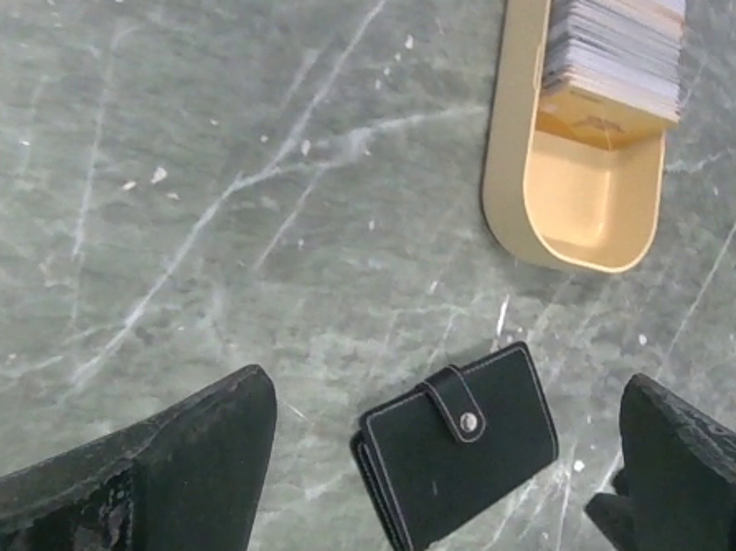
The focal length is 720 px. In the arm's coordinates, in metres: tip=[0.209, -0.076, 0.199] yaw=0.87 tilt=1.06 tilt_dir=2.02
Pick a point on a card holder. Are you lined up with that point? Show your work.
Card holder: pixel (454, 442)
Going straight down, the gripper lands at: (189, 347)
Error right in the picture ~ 0.128 m
Error up in the picture ~ -0.049 m
Picture right, in the arm's axes = (cos(yaw), sin(yaw)) = (cos(0.87), sin(0.87)) = (0.645, 0.764)
Picture up, in the arm's axes = (-sin(yaw), cos(yaw)) = (-0.764, 0.645)
Move = error right * picture right + error up * picture up = 0.128 * (0.645, 0.764) + (-0.049) * (-0.764, 0.645) = (0.120, 0.066) m
Goal = tip + move = (0.209, -0.076) + (0.120, 0.066) = (0.329, -0.010) m
Distance to move = sqrt(0.120**2 + 0.066**2) = 0.137 m
Lined up (within 0.02 m)? 0.137 >= 0.02, so no
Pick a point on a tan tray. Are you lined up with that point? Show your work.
Tan tray: pixel (571, 195)
Going straight down, the gripper lands at: (189, 347)
Error right in the picture ~ 0.217 m
Error up in the picture ~ 0.090 m
Picture right, in the arm's axes = (cos(yaw), sin(yaw)) = (cos(0.87), sin(0.87)) = (0.645, 0.764)
Picture up, in the arm's axes = (-sin(yaw), cos(yaw)) = (-0.764, 0.645)
Move = error right * picture right + error up * picture up = 0.217 * (0.645, 0.764) + 0.090 * (-0.764, 0.645) = (0.071, 0.224) m
Goal = tip + move = (0.209, -0.076) + (0.071, 0.224) = (0.280, 0.148) m
Distance to move = sqrt(0.071**2 + 0.224**2) = 0.235 m
Lined up (within 0.02 m)? 0.235 >= 0.02, so no
